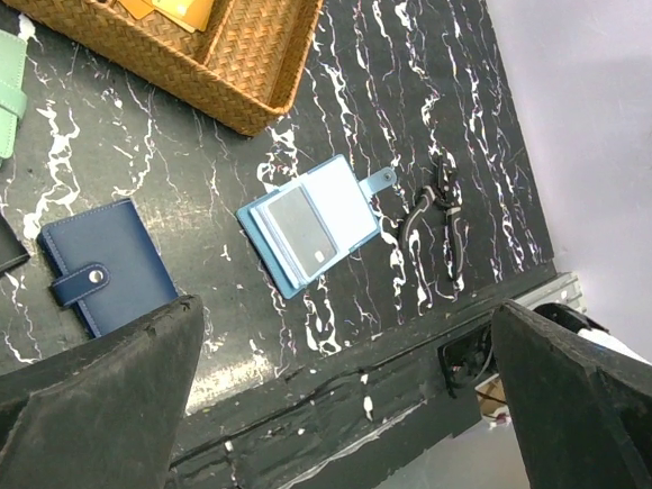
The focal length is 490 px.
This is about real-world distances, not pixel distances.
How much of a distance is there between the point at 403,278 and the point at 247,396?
9.63 inches

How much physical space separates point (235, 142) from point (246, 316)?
0.176 m

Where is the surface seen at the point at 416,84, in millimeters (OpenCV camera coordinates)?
(129, -227, 686)

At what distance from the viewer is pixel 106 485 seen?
93 millimetres

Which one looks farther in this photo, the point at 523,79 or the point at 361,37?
the point at 523,79

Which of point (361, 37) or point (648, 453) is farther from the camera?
point (361, 37)

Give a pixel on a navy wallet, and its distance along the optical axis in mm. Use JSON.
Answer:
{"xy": [105, 265], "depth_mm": 389}

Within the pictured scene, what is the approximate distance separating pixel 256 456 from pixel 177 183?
0.876 feet

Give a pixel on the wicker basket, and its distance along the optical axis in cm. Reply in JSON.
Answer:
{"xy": [166, 69], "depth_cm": 42.9}

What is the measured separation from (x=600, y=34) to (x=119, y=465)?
2.877ft

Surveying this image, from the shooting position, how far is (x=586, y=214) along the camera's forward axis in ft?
2.636

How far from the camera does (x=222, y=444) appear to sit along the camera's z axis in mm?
444

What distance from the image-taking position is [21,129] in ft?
1.288

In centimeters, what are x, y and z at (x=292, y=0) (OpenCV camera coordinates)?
(-3.8, -28.7, 57.3)

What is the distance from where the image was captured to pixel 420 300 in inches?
24.38

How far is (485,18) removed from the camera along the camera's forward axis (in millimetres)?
825

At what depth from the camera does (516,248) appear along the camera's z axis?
0.767 meters

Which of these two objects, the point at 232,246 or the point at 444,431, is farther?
the point at 444,431

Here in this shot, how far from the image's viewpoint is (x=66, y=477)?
0.081 m
